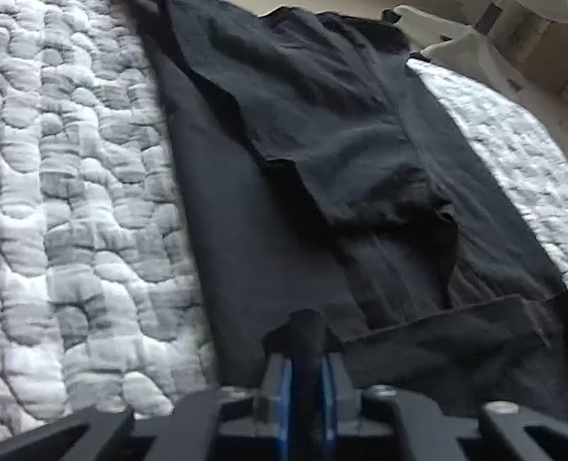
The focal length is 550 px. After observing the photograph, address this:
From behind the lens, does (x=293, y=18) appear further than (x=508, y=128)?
No

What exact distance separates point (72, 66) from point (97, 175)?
0.08m

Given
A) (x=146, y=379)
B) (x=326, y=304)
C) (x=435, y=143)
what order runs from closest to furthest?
(x=146, y=379)
(x=326, y=304)
(x=435, y=143)

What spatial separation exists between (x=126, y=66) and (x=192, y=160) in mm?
90

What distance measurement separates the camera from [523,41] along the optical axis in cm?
225.7

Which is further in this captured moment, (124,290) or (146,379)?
(124,290)

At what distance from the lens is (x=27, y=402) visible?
15.0 centimetres

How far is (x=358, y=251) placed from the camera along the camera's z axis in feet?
0.84

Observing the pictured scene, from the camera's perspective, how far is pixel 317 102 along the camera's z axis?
0.33 m

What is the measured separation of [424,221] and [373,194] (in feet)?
0.11

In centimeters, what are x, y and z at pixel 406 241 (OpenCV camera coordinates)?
(6.2, 0.6, 27.7)

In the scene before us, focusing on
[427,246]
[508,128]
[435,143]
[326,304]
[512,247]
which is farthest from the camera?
[508,128]

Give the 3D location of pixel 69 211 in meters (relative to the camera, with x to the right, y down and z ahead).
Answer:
(-0.086, -0.008, 0.211)

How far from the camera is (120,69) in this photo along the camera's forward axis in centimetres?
29.1

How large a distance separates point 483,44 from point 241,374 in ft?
6.16

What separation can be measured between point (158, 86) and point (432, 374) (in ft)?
0.66

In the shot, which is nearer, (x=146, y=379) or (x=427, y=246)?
(x=146, y=379)

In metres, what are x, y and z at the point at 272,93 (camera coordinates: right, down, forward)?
(-0.007, -0.078, 0.311)

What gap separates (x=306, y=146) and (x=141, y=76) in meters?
0.10

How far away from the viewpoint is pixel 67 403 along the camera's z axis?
0.16 meters

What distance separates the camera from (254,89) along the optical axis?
302 mm

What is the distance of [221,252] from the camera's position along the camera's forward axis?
0.22m

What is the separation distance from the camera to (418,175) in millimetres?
307
